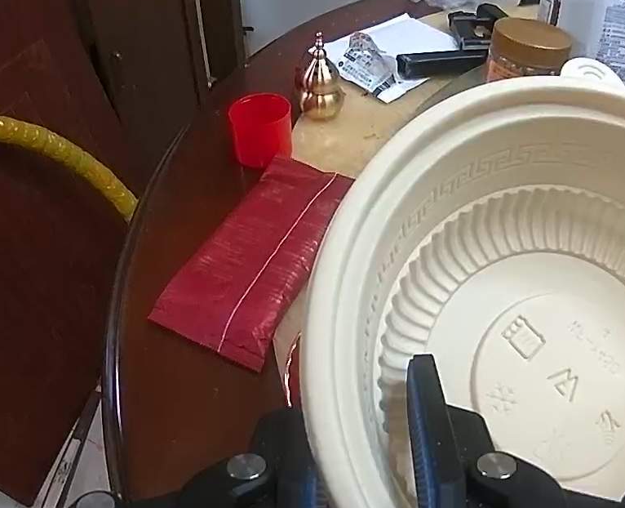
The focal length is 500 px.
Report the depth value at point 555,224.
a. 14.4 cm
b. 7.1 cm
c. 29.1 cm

a

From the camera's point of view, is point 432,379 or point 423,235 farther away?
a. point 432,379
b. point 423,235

b

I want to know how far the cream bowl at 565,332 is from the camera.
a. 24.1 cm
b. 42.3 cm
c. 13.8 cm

c

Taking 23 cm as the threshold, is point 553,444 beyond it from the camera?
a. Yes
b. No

b

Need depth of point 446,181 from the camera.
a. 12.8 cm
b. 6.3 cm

a

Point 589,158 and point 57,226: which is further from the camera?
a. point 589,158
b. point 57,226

b

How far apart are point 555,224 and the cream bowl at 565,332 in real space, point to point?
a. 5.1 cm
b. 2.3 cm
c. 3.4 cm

c

